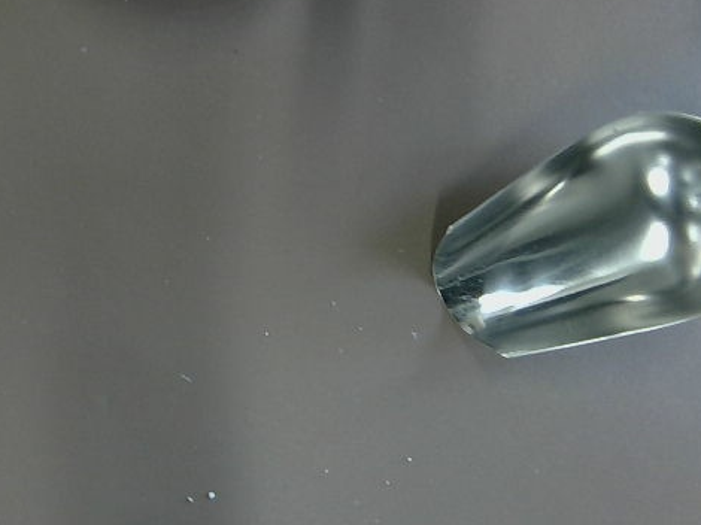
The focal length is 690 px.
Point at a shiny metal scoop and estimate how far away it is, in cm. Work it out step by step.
Position in the image: (618, 240)
Endpoints: (572, 146), (621, 335)
Span in pixels = sqrt((621 - 572)**2 + (335 - 146)**2) = 195 px
True span ~ 9.6 cm
Depth = focal length * true span / span in pixels = 690 * 9.6 / 195 = 34.0 cm
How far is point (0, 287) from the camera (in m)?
0.35
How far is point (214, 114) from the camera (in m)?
0.35
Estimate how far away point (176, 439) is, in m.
0.35
